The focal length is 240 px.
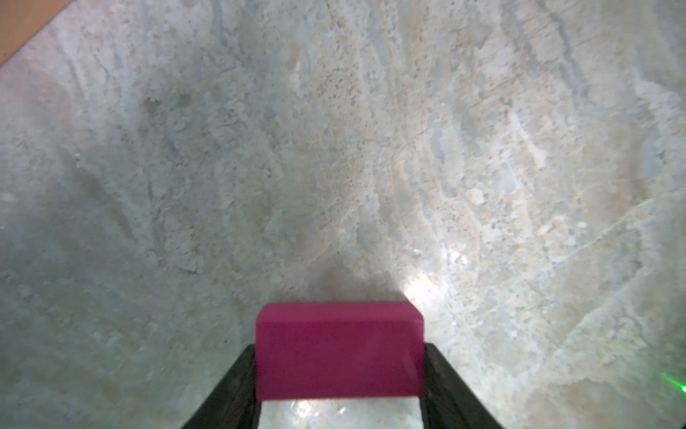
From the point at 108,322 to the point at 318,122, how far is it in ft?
0.384

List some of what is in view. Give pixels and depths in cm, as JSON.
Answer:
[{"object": "pink block", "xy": [339, 350], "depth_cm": 8.1}]

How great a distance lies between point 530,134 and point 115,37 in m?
0.170

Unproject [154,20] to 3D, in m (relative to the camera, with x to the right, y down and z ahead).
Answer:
(-0.072, -0.073, 0.095)

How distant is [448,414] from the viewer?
70 millimetres

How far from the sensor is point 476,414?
0.061 m

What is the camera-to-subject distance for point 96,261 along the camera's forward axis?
0.325 feet

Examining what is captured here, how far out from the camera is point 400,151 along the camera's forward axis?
0.098 metres

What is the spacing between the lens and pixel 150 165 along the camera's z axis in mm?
97

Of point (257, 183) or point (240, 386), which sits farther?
point (257, 183)

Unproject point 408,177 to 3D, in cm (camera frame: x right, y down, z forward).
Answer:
(2.9, -1.6, 9.8)

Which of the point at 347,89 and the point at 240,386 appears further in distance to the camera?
the point at 347,89

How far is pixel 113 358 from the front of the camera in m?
0.101

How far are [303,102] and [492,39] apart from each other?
0.260ft

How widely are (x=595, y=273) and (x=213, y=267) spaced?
0.159m

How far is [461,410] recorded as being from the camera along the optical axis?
0.062 meters

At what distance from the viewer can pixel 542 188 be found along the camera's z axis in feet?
0.324
